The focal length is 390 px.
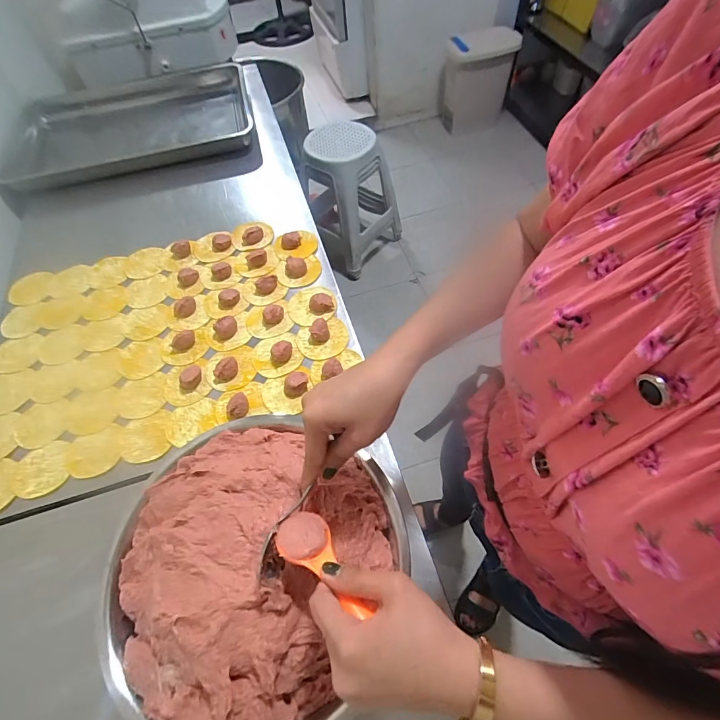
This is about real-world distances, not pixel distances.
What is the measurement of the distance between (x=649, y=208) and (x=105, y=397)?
2.292 feet

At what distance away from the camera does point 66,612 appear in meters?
0.480

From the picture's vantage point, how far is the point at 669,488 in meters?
0.168

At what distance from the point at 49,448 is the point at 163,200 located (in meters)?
0.617

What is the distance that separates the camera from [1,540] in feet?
1.688

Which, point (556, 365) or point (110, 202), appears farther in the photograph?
point (110, 202)

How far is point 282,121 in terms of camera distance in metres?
1.559

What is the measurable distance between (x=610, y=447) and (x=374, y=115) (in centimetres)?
263.8

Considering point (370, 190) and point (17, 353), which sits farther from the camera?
point (370, 190)

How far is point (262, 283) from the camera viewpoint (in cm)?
69.8

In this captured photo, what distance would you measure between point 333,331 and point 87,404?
1.313 feet

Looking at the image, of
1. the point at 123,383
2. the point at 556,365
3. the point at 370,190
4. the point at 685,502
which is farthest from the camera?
the point at 370,190

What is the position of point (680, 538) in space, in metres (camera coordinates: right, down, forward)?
(0.135, 0.075, 0.165)

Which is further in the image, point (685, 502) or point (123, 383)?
point (123, 383)

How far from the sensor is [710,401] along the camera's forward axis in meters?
0.157

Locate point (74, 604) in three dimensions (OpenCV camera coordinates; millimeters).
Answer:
(-353, 301, 486)

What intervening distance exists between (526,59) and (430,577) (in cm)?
243.3

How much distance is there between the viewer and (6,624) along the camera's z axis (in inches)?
18.30

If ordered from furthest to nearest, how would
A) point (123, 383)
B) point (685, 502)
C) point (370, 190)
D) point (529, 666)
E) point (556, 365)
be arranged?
point (370, 190) → point (123, 383) → point (529, 666) → point (556, 365) → point (685, 502)

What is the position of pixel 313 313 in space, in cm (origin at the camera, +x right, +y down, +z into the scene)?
(-7.9, -7.9, 66.6)

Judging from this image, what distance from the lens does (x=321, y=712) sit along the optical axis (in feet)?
1.060

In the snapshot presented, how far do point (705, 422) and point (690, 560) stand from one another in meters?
0.058

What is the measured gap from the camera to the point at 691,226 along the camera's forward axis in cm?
16.7
